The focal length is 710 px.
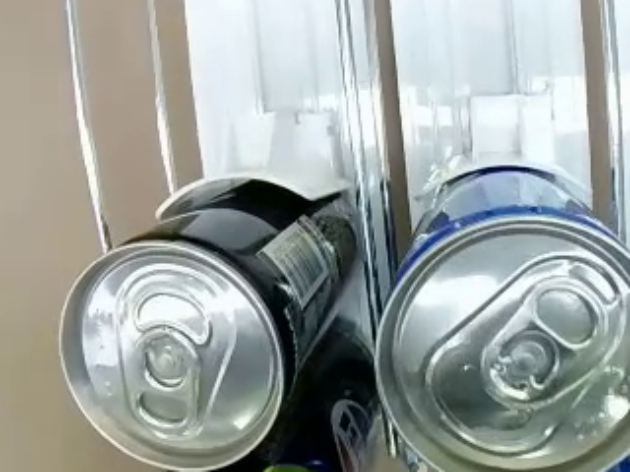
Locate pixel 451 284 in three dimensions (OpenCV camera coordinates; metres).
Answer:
(0.023, 0.008, 0.116)

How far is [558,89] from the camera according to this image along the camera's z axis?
232 mm

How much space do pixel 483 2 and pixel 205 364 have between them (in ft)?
0.518

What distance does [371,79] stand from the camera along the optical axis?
0.801 feet

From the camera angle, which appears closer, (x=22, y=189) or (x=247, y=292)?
(x=247, y=292)

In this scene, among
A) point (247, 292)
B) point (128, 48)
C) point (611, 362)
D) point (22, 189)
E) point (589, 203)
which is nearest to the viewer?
point (611, 362)

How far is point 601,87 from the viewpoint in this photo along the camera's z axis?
22.9cm

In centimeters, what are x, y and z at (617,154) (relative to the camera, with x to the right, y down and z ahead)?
(10.3, -3.1, 23.2)

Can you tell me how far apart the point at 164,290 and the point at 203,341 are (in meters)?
0.013

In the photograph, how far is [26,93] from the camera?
27.8cm

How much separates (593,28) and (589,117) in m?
0.031

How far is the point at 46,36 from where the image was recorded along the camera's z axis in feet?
0.892

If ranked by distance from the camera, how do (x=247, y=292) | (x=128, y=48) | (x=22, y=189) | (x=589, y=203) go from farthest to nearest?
(x=22, y=189)
(x=128, y=48)
(x=589, y=203)
(x=247, y=292)

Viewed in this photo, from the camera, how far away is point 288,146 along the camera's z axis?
243 millimetres

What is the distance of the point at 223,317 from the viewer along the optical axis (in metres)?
0.144

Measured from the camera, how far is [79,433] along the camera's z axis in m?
0.308

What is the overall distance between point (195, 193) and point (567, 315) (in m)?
0.110

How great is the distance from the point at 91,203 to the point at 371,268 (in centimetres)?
11.8

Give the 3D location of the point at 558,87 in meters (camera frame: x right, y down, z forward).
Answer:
(0.081, -0.053, 0.232)

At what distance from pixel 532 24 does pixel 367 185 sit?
0.264 ft

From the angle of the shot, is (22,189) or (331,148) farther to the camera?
(22,189)

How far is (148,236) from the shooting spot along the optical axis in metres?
0.151

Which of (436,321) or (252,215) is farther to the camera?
(252,215)
